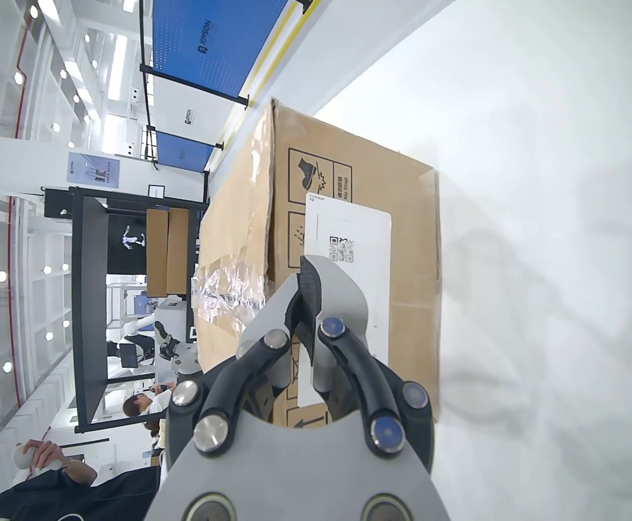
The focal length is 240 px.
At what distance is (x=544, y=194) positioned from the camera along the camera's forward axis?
0.151 metres

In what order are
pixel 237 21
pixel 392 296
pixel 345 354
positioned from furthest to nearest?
pixel 237 21 > pixel 392 296 > pixel 345 354

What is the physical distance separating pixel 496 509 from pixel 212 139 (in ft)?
11.271

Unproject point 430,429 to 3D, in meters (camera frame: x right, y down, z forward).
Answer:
(0.031, 0.044, 0.061)

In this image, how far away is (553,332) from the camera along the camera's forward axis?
147 mm

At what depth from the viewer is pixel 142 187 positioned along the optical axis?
3.007 metres

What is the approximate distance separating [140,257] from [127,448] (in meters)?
2.445

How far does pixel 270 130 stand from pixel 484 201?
171 millimetres

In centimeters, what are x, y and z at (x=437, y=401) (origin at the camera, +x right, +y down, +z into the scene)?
(11.6, 13.0, 21.5)

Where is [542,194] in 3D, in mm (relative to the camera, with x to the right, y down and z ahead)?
(158, -44, 153)

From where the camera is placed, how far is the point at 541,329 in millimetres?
153

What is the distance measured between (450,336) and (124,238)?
12.477 feet

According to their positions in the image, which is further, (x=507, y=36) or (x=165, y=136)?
(x=165, y=136)

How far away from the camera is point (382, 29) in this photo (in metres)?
0.975

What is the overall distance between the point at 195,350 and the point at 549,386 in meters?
0.542

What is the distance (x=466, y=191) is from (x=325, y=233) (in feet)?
0.441

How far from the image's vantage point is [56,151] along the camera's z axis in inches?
103.32

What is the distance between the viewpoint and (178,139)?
278.3cm

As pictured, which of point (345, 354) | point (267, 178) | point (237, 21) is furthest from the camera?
point (237, 21)

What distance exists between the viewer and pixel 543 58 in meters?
0.144

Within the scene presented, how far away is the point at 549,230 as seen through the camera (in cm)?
15.0

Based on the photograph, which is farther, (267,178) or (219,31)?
(219,31)
